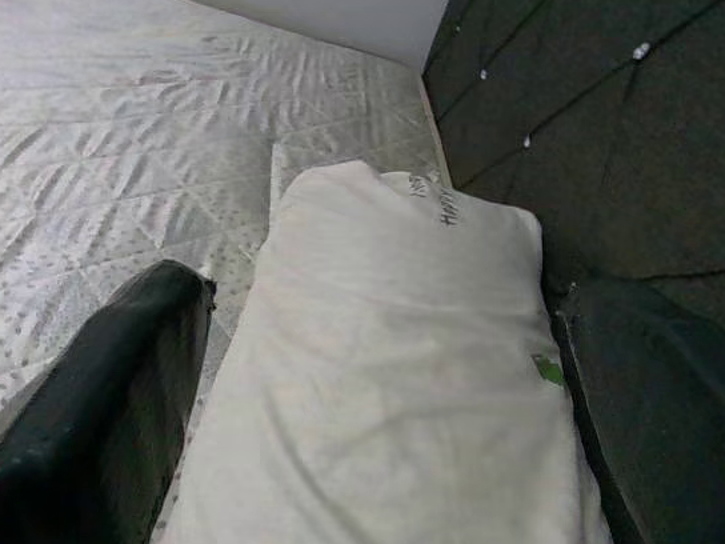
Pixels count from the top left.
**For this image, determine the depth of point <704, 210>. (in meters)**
0.418 m.

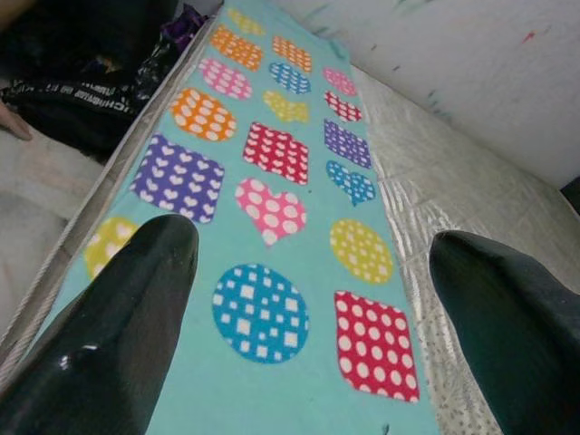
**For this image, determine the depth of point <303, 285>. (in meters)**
0.515 m.

